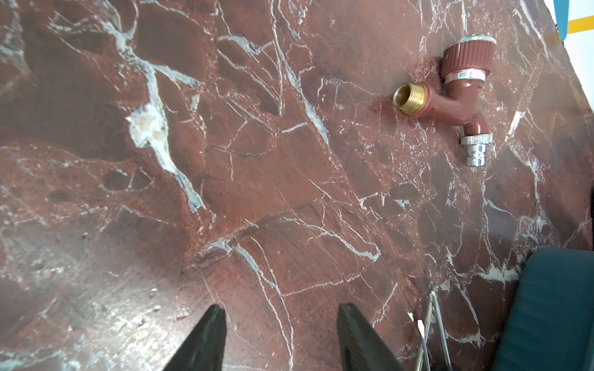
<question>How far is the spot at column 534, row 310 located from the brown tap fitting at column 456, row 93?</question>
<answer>22.2 cm</answer>
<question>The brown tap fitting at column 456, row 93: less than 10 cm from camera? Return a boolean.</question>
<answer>false</answer>
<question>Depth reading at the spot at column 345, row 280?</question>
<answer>19.3 cm</answer>
